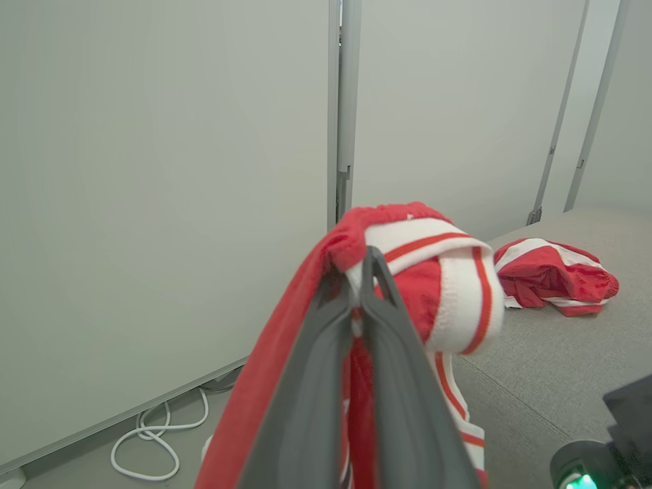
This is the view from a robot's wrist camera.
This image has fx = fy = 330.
Prompt: Out of point (x=134, y=386) and point (x=198, y=138), which is closer in?
(A) point (x=134, y=386) (B) point (x=198, y=138)
Response: B

Prompt: Need depth of point (x=530, y=159) from the camera.
(A) 73.3 in (B) 30.1 in (C) 47.0 in (D) 114.2 in
Response: C

Prompt: What is the depth value of point (x=614, y=212)?
(A) 38.0 in (B) 63.1 in
Response: A

Prompt: In this photo, does point (x=124, y=113) lie less than 30 in from the point the shot was taken from?
(A) Yes (B) No
Response: A

Prompt: Distance of point (x=13, y=141) from the lens?
(A) 40.1 in (B) 18.3 in (C) 8.4 in (D) 3.8 in
Response: B

Prompt: How far does the camera sit from point (x=138, y=65)?
(A) 19.9 in (B) 30.9 in (C) 8.2 in (D) 12.8 in
Response: A

Prompt: Find the real distance, not the image one, between point (x=198, y=138) and point (x=138, y=65).
(A) 7.3 in (B) 10.5 in (C) 3.6 in (D) 5.1 in
Response: D

